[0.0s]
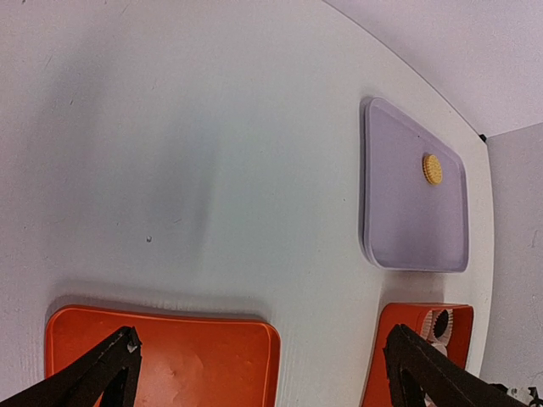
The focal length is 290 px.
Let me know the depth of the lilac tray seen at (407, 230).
Approximately 14 inches.

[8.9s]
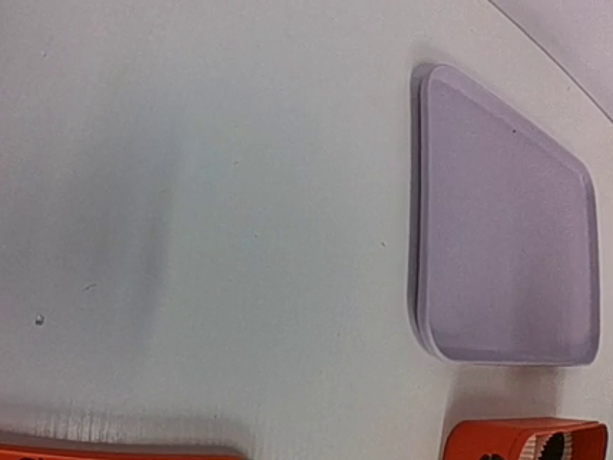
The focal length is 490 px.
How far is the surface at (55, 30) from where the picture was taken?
Depth: 8 inches.

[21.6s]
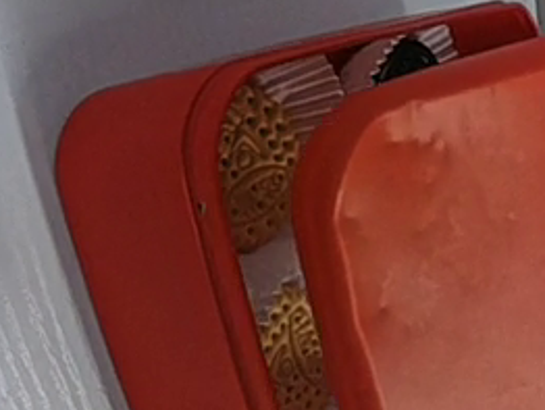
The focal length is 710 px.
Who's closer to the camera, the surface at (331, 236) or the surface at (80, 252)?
It looks like the surface at (331, 236) is nearer.

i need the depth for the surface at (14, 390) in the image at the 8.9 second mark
That's 7 inches.

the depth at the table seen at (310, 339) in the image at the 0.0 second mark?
Somewhere near 10 inches.

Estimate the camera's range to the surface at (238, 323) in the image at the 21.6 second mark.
Somewhere near 6 inches.

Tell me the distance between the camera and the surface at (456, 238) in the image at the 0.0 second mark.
That's 17 inches.

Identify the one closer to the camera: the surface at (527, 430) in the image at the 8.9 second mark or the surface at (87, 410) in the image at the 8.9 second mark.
The surface at (87, 410) in the image at the 8.9 second mark, by the look of it.

